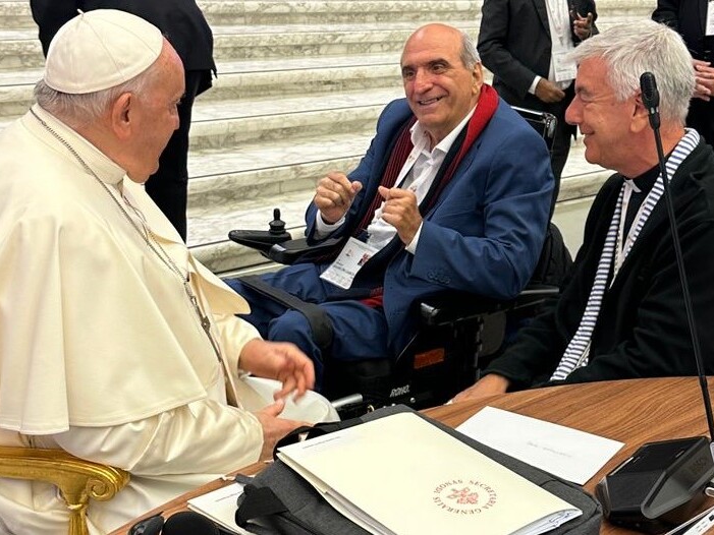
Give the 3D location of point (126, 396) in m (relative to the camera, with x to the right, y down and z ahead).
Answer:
(-0.41, 0.23, 1.70)

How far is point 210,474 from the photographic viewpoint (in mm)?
1811

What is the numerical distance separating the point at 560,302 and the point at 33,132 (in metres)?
1.34

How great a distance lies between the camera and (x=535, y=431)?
1620 millimetres

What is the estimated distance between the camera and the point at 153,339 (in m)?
1.78

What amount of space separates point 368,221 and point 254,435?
4.40 feet

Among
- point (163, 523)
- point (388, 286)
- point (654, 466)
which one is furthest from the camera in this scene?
point (388, 286)

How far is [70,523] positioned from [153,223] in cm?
73

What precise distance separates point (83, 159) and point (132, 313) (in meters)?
0.33

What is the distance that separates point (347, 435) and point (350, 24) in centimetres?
582

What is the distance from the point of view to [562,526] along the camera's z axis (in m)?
1.16

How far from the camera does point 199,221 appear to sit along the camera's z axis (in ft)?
15.2

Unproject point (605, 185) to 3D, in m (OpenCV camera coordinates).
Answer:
(0.63, -0.21, 2.43)

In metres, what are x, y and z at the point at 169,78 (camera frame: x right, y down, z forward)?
(-0.37, -0.37, 1.85)

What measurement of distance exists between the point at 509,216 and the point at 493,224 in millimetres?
52

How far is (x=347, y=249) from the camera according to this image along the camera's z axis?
3053mm

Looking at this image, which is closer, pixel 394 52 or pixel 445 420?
pixel 445 420

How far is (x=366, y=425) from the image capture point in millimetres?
1389

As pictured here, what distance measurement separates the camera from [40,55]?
5.24 m

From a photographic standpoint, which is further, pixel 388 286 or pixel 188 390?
pixel 388 286

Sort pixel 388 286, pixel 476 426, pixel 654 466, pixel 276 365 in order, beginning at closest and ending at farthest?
pixel 654 466
pixel 476 426
pixel 276 365
pixel 388 286

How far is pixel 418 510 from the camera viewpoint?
3.85 feet

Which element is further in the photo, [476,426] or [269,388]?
[269,388]
